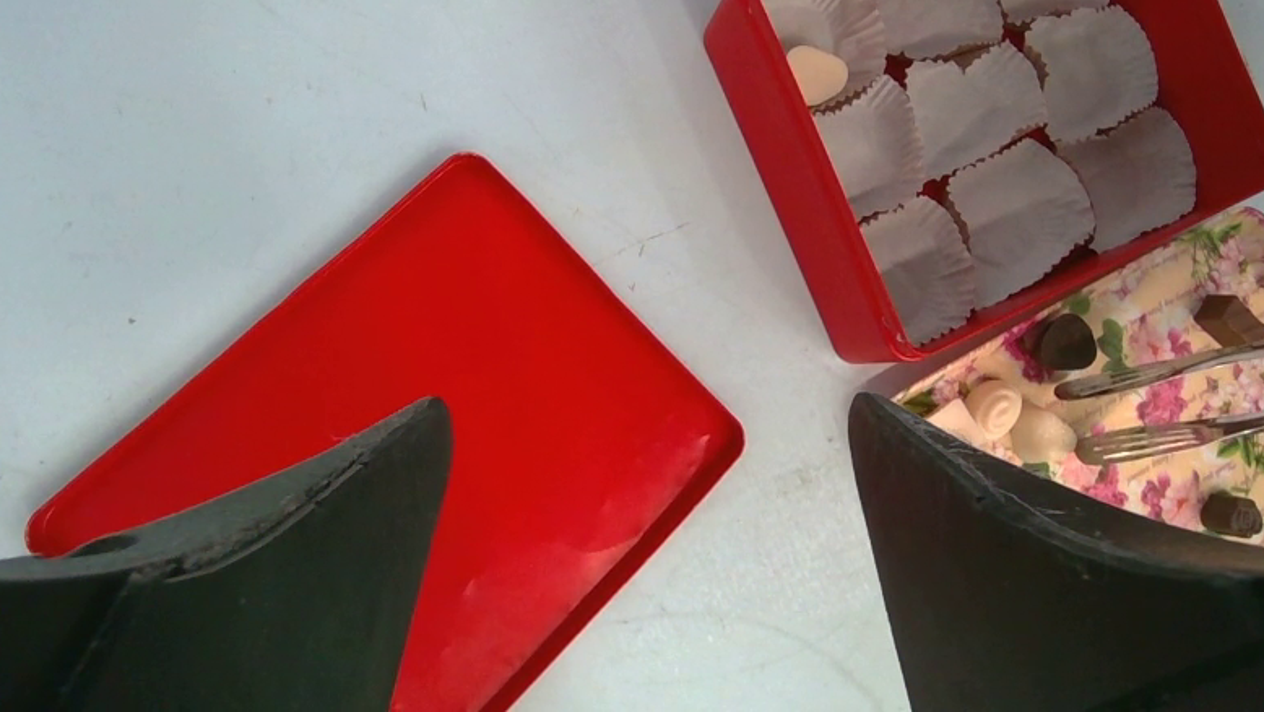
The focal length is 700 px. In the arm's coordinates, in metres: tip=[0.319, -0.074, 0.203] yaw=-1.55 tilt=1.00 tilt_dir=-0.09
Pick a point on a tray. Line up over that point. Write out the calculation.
Tray: pixel (457, 312)
Going straight down, the gripper lands at: (578, 402)
Error right in the picture: about -0.058 m
Error up in the picture: about 0.042 m
Picture right, in the arm's axes = (cos(yaw), sin(yaw)) = (cos(-1.55), sin(-1.55)) = (0.021, -1.000)
Picture up, in the arm's axes = (-sin(yaw), cos(yaw)) = (1.000, 0.021)
Move = error right * picture right + error up * picture up = -0.058 * (0.021, -1.000) + 0.042 * (1.000, 0.021) = (0.041, 0.059) m
Goal = tip + move = (0.319, -0.074) + (0.041, 0.059) = (0.360, -0.015) m
Length of the move = sqrt(0.041^2 + 0.059^2) = 0.072 m
Lined up to begin with (within 0.02 m)? 0.072 >= 0.02, so no
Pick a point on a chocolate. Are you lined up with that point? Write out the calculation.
Chocolate: pixel (1232, 325)
Going straight down, the gripper lands at: (578, 402)
Error right in the picture: about 0.378 m
Error up in the picture: about 0.044 m
Picture right, in the arm's axes = (cos(yaw), sin(yaw)) = (cos(-1.55), sin(-1.55)) = (0.021, -1.000)
Picture up, in the arm's axes = (-sin(yaw), cos(yaw)) = (1.000, 0.021)
Move = error right * picture right + error up * picture up = 0.378 * (0.021, -1.000) + 0.044 * (1.000, 0.021) = (0.052, -0.377) m
Goal = tip + move = (0.319, -0.074) + (0.052, -0.377) = (0.371, -0.451) m
Length of the move = sqrt(0.052^2 + (-0.377)^2) = 0.381 m
Lined up (within 0.02 m)? 0.381 >= 0.02, so no
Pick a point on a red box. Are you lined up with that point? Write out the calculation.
Red box: pixel (1209, 95)
Going straight down, the gripper lands at: (578, 402)
Error right in the picture: about 0.342 m
Error up in the picture: about 0.169 m
Picture right, in the arm's axes = (cos(yaw), sin(yaw)) = (cos(-1.55), sin(-1.55)) = (0.021, -1.000)
Picture up, in the arm's axes = (-sin(yaw), cos(yaw)) = (1.000, 0.021)
Move = error right * picture right + error up * picture up = 0.342 * (0.021, -1.000) + 0.169 * (1.000, 0.021) = (0.176, -0.338) m
Goal = tip + move = (0.319, -0.074) + (0.176, -0.338) = (0.495, -0.412) m
Length of the move = sqrt(0.176^2 + (-0.338)^2) = 0.381 m
Lined up (within 0.02 m)? 0.381 >= 0.02, so no
